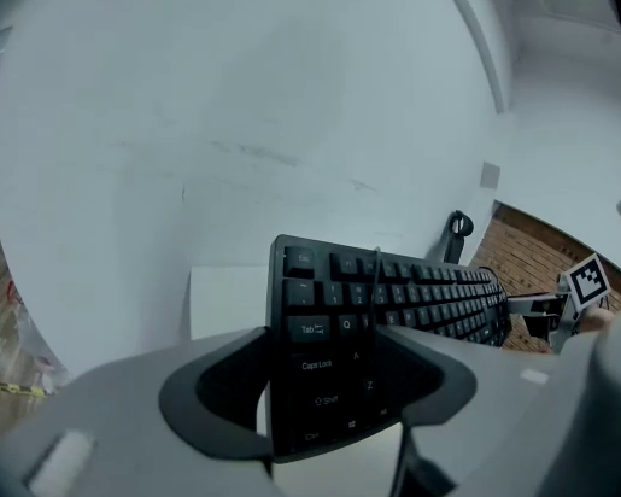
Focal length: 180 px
Which one's further back, the spot at pixel x=201, y=104 or the spot at pixel x=220, y=215? -> The spot at pixel x=220, y=215.
What's the depth to the spot at pixel x=160, y=267? Roughly is fine. -> 36 centimetres.
Find the distance between the spot at pixel x=261, y=139 and the camera. Roughly is fine. -> 34 centimetres.
i need the depth for the spot at pixel x=326, y=72
Roughly is fine. -> 31 centimetres.
Let me know the depth of the spot at pixel x=259, y=93. Roughly is fine. -> 29 centimetres.
